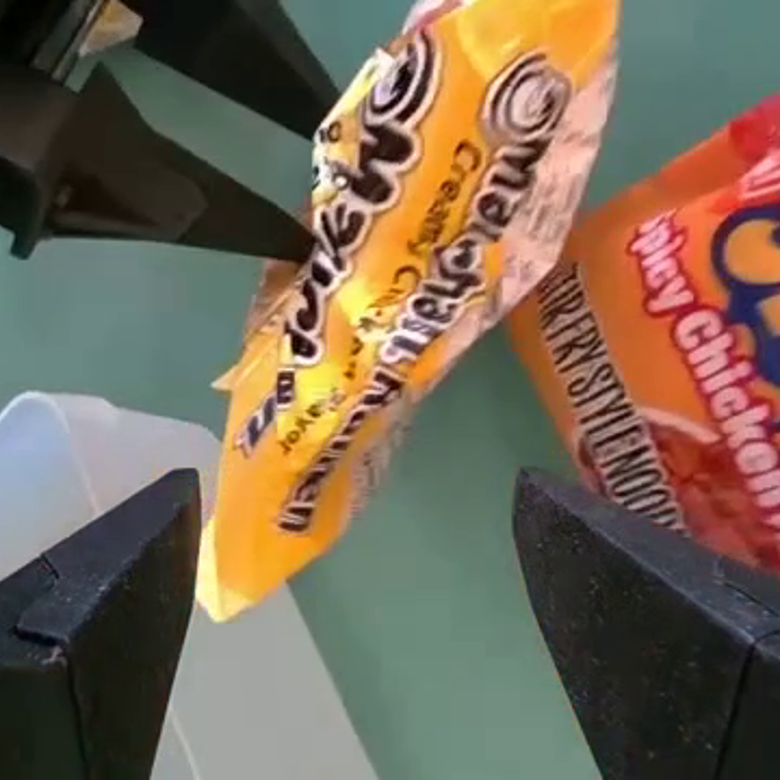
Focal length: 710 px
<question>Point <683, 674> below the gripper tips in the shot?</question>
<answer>yes</answer>
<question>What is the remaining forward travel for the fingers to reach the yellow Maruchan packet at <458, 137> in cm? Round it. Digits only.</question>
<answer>4</answer>
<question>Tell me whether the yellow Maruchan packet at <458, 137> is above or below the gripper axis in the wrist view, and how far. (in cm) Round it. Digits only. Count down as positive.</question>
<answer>-5</answer>
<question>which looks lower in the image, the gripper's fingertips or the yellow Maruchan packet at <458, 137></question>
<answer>the gripper's fingertips</answer>
